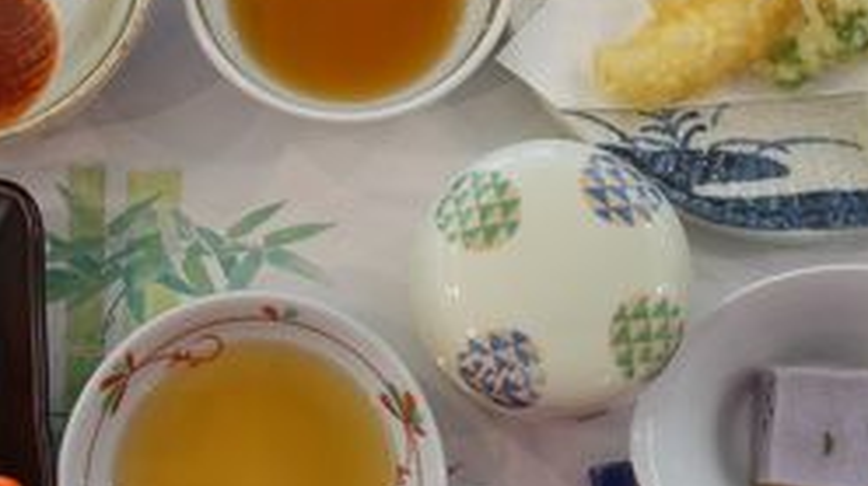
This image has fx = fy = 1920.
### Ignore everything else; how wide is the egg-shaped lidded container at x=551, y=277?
That'd be about 9 cm.

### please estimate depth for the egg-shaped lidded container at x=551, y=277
About 60 cm from the camera.

